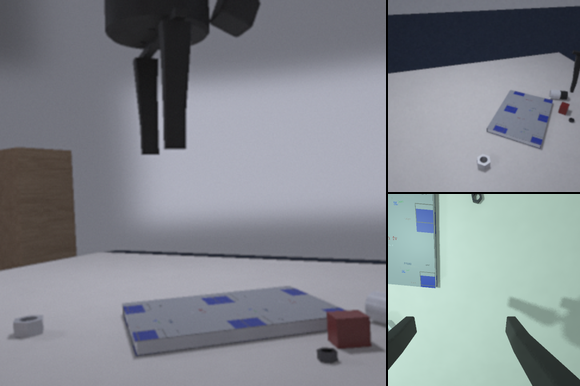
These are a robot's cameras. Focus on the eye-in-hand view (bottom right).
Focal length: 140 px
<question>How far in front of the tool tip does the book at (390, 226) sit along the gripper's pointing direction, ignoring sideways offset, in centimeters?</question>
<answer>18</answer>
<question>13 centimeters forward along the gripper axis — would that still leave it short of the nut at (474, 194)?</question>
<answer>yes</answer>
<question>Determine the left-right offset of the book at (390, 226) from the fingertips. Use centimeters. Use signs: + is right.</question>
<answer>-14</answer>
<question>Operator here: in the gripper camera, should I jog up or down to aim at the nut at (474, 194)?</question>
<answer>up</answer>
